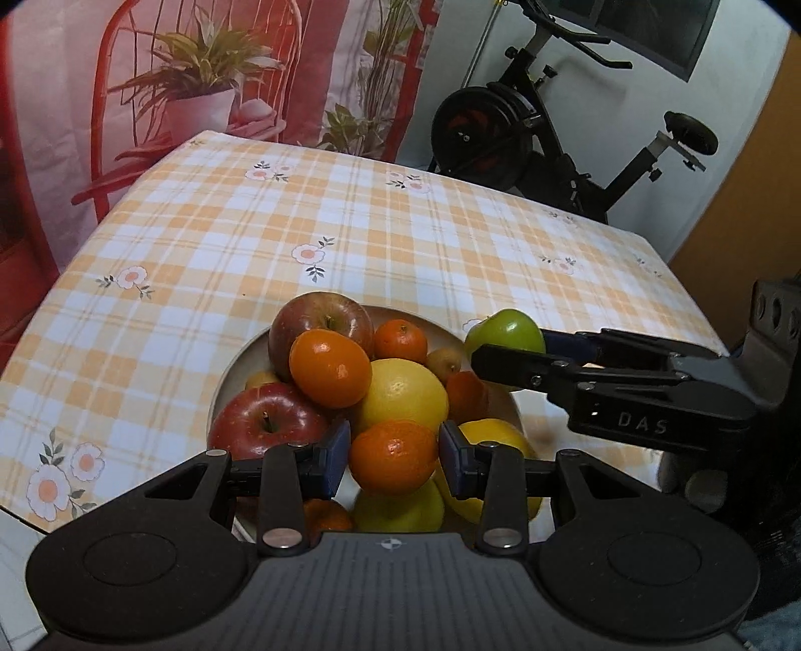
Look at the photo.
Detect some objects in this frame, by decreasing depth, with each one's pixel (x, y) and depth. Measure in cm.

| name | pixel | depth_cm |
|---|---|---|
| black exercise bike | [501, 135] | 122.1 |
| green potted plant | [198, 80] | 43.6 |
| round plate | [254, 358] | 22.5 |
| red apple | [337, 312] | 21.7 |
| yellow fruit | [259, 378] | 21.2 |
| green apple | [509, 328] | 19.2 |
| yellow fruit | [399, 389] | 19.0 |
| red apple | [258, 419] | 16.1 |

